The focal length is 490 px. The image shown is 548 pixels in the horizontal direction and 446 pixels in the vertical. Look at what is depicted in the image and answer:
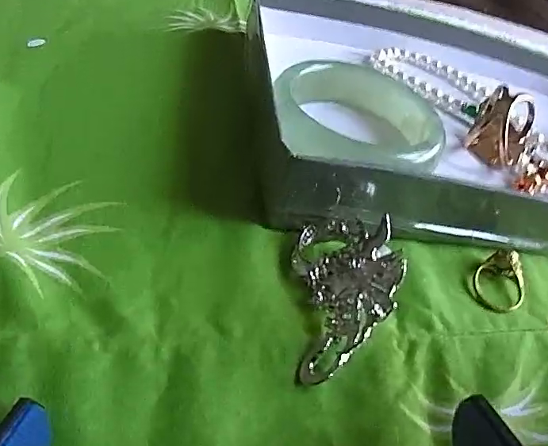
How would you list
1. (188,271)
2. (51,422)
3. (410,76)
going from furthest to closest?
(410,76), (188,271), (51,422)

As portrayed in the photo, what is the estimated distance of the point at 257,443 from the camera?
0.122 meters

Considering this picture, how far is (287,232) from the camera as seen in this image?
0.585ft

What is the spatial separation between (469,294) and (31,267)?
156mm

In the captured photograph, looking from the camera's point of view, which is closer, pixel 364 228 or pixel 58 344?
pixel 58 344

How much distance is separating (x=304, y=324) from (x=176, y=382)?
45mm

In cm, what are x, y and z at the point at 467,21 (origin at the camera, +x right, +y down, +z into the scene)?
(19.0, -20.0, 42.8)

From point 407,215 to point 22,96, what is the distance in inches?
7.27

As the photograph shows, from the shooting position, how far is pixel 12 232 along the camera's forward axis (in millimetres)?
153

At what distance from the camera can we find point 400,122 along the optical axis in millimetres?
220

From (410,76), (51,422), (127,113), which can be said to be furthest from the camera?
(410,76)

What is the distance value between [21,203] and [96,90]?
8.3 cm

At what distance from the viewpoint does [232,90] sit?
0.241 m

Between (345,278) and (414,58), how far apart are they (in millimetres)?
212

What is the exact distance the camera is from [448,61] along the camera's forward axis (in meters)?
0.317

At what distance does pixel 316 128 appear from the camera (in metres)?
0.187

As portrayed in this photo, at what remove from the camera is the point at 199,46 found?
272mm

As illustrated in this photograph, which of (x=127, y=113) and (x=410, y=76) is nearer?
(x=127, y=113)

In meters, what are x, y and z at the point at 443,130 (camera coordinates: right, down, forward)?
(0.076, -0.042, 0.209)

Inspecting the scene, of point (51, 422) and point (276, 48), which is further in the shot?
point (276, 48)

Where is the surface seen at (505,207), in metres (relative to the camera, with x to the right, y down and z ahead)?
(0.090, -0.007, 0.176)

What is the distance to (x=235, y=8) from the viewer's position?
12.76 inches
